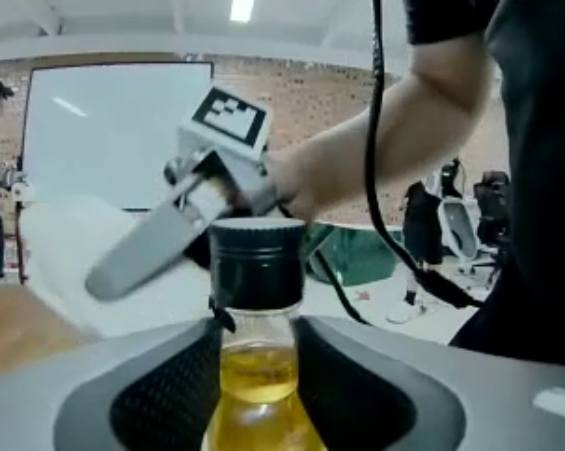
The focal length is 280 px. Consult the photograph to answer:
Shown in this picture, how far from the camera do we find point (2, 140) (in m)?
2.129

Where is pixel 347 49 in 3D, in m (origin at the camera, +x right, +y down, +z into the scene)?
(0.897, -2.278, 3.215)

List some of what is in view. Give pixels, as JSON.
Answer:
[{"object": "black cap", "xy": [256, 259]}]

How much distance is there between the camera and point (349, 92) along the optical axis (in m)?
3.302

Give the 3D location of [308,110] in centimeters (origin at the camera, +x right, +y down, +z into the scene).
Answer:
(32.2, -134.3, 312.9)

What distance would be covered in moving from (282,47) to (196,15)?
1.066 meters

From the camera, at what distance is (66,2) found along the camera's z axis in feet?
6.049

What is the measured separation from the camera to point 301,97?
3085mm

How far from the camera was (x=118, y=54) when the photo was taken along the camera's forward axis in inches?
95.19

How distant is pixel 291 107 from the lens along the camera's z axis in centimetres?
305.4

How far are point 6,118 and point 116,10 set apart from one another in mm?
1728

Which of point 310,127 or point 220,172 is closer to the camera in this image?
point 220,172

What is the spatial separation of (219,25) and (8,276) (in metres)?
3.495

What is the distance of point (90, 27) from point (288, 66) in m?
2.420

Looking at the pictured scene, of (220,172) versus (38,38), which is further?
(38,38)

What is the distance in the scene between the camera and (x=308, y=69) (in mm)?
3087

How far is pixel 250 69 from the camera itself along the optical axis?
286.2 cm
